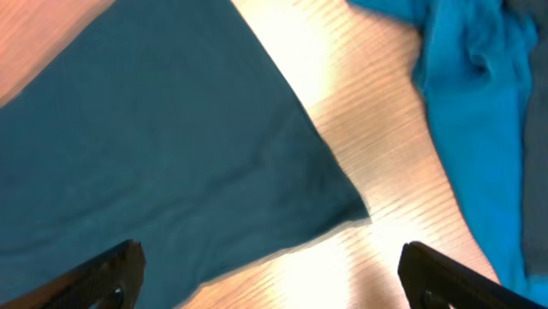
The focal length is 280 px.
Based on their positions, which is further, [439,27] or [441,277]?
[439,27]

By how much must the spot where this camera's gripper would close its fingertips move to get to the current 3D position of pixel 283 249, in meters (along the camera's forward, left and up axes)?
(0.294, -0.018, -0.099)

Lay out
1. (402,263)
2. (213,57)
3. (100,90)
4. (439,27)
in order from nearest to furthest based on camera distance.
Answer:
(402,263), (439,27), (213,57), (100,90)

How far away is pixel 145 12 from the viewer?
1.143 ft

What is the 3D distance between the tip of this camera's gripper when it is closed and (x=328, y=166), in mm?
272

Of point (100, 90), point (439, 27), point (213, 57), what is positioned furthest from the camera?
point (100, 90)

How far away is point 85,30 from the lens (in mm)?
364

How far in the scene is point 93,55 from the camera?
370mm

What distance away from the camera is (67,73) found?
1.247 feet

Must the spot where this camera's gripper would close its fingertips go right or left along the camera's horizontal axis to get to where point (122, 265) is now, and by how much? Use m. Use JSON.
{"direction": "left", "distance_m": 0.044}

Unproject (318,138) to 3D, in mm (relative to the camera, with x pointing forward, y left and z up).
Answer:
(351, -59, 19)

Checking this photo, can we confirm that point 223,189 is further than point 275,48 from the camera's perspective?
Yes

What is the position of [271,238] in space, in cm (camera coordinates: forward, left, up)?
(38.8, -0.1, -11.8)

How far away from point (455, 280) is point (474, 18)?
13.14 inches

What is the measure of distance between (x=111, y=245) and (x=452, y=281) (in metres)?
0.478

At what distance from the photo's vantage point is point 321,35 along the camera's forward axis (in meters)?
0.326

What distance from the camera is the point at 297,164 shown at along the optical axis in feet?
1.186

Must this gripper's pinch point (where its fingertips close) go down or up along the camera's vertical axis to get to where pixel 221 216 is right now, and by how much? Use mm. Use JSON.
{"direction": "down", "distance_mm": 54}

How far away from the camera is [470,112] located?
31.5cm

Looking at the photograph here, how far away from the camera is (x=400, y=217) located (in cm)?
35.7

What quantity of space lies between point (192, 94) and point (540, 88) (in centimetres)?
39.9

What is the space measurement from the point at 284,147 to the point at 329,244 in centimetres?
14.6

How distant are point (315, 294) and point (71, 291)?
0.392 metres

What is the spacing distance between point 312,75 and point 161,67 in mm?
195

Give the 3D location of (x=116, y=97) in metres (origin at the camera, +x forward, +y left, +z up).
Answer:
(0.377, 0.213, 0.076)

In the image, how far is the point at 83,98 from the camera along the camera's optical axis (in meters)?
0.384
